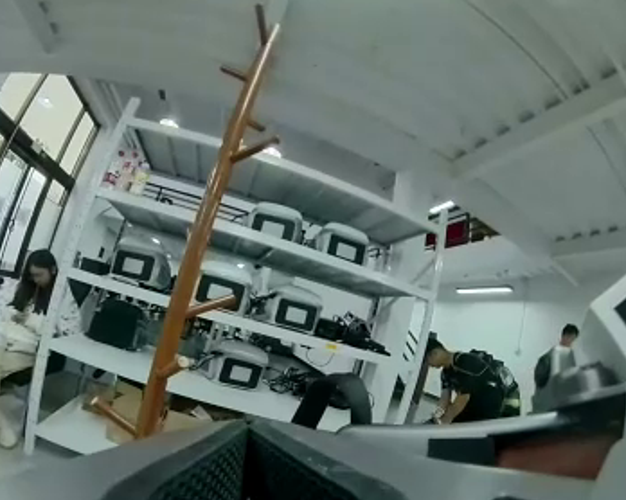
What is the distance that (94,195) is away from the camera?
99.9cm

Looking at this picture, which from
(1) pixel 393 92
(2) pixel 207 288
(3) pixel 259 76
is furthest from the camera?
(1) pixel 393 92

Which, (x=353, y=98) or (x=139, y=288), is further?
(x=353, y=98)

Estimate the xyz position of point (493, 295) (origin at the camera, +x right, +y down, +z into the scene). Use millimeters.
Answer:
(3394, 741, 4835)

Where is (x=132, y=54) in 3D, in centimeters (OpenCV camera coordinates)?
(-130.1, -163.3, 164.9)

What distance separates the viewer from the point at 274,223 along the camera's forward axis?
4.717 ft

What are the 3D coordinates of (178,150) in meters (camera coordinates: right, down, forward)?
(-0.724, -0.592, 1.389)

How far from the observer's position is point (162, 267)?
1.258 m

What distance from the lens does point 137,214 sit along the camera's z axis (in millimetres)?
1297

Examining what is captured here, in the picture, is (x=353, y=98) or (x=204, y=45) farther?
(x=353, y=98)

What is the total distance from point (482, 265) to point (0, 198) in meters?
8.583

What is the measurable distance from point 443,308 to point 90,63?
21.863 ft

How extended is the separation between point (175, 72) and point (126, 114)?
3.156 feet

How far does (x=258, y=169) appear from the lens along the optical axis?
148.0 cm

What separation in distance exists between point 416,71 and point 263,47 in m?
1.664

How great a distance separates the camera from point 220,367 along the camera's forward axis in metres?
1.201

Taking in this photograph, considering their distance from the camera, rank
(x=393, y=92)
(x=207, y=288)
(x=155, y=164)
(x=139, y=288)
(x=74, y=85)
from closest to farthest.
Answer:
(x=139, y=288) < (x=207, y=288) < (x=155, y=164) < (x=393, y=92) < (x=74, y=85)

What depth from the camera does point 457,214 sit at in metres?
5.417

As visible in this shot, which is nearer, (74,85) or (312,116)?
(312,116)

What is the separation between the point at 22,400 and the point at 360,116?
130.70 inches

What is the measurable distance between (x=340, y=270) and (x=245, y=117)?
102.6 cm

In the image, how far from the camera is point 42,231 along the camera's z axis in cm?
414.6

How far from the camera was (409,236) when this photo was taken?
187.3 centimetres
